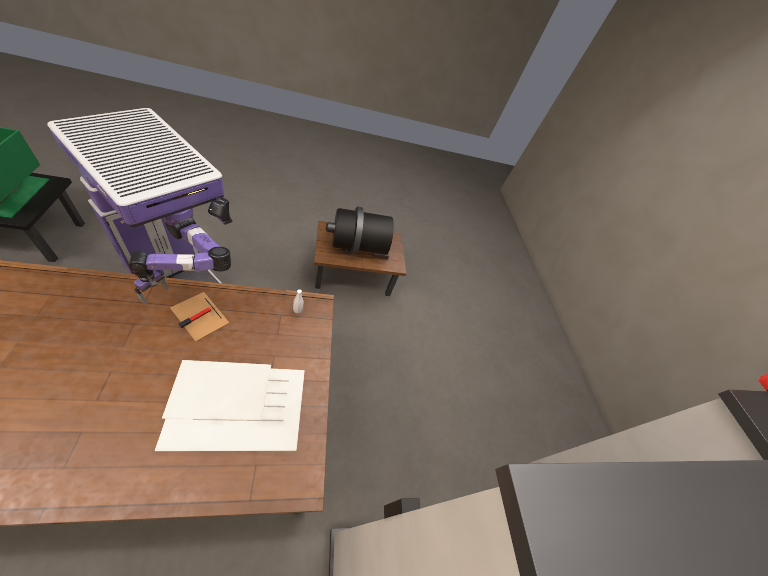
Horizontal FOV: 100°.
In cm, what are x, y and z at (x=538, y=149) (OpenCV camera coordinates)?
(215.7, -193.3, 453.3)

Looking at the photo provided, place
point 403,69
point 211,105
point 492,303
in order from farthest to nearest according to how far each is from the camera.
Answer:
point 403,69
point 211,105
point 492,303

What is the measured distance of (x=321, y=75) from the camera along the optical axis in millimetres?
5514

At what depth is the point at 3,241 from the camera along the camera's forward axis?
2.72 metres

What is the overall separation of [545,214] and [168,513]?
15.058 feet

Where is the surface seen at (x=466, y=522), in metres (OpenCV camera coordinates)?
(0.151, 0.429, 0.595)

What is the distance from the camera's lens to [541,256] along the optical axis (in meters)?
4.24

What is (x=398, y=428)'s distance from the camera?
2585mm

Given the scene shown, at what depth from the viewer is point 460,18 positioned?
5.01m

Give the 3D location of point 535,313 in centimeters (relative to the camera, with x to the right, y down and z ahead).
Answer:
(176.2, 29.7, 377.8)

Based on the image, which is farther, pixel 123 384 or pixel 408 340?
pixel 408 340

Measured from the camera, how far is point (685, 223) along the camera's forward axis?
2.63 m

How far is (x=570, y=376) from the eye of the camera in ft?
10.95

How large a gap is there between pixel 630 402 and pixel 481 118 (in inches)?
213.73

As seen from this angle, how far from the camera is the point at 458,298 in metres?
3.62

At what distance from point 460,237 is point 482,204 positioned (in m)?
1.00

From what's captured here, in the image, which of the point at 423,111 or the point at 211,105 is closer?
the point at 211,105

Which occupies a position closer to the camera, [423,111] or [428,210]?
[428,210]

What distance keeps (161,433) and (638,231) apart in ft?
12.77

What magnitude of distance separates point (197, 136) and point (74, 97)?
154.4cm

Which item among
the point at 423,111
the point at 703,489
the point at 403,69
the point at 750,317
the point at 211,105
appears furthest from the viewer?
the point at 423,111

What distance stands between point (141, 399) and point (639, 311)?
12.246 ft

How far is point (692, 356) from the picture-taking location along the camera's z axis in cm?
248.3
